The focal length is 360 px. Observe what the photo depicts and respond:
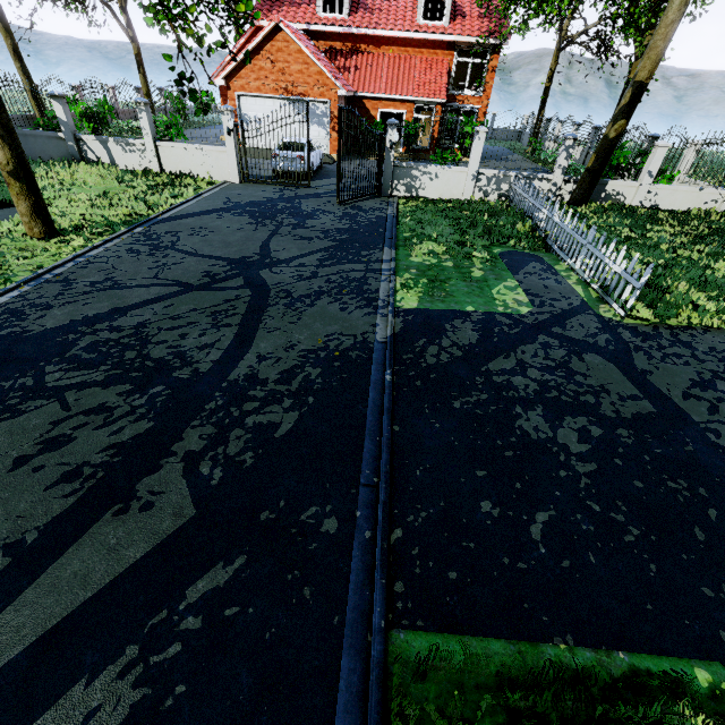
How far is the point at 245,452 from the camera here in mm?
4102

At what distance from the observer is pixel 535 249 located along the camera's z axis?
34.2ft

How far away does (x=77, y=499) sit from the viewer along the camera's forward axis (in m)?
3.52

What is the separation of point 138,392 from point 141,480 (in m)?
1.47

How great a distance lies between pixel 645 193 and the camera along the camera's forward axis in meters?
14.1

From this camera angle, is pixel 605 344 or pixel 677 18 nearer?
pixel 605 344

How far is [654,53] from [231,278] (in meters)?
14.1

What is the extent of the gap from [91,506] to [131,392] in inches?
65.6

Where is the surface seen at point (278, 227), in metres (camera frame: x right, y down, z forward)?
(-2.48, -3.98, 10.65)

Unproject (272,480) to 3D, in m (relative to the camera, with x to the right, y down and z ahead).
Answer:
(-0.95, 1.25, 3.83)

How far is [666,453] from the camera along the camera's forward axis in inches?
171

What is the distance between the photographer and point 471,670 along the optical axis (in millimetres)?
2547

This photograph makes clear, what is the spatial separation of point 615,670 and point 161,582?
356 cm

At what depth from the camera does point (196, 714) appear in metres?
2.39

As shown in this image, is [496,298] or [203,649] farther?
[496,298]

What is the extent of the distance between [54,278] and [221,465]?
631 centimetres

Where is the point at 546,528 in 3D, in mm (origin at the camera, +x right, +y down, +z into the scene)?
(1783, 1608, 3512)

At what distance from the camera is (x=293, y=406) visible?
475 cm

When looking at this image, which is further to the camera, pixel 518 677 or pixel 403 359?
pixel 403 359

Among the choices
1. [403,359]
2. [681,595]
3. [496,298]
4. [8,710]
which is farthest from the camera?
[496,298]

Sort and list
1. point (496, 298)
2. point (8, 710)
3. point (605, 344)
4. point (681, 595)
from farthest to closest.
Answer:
point (496, 298) → point (605, 344) → point (681, 595) → point (8, 710)

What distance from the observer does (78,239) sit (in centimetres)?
873

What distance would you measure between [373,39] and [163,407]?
27272mm
